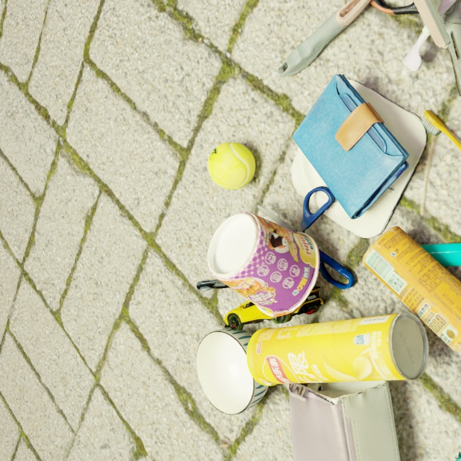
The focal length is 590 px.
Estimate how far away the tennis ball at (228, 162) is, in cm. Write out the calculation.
Edges: (207, 165), (256, 165)
Real size parallel to the image plane ≈ 6.7 cm
Size in the image = 256 − 207 = 49 px
Depth = focal length × real size / size in the image = 590 × 6.7 / 49 = 80.7 cm
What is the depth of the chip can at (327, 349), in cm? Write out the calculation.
Edges: (246, 357), (428, 344)
Real size parallel to the image plane ≈ 20.5 cm
Size in the image = √((428 − 246)² + (357 − 344)²) = 182 px
Depth = focal length × real size / size in the image = 590 × 20.5 / 182 = 66.5 cm
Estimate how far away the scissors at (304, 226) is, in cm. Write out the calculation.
Edges: (268, 209), (342, 289)
Real size parallel to the image plane ≈ 13.8 cm
Size in the image = √((342 − 268)² + (289 − 209)²) = 109 px
Depth = focal length × real size / size in the image = 590 × 13.8 / 109 = 74.7 cm
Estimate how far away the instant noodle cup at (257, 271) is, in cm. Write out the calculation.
Edges: (219, 226), (310, 292)
Real size parallel to the image plane ≈ 13.4 cm
Size in the image = √((310 − 219)² + (292 − 226)²) = 112 px
Depth = focal length × real size / size in the image = 590 × 13.4 / 112 = 70.6 cm
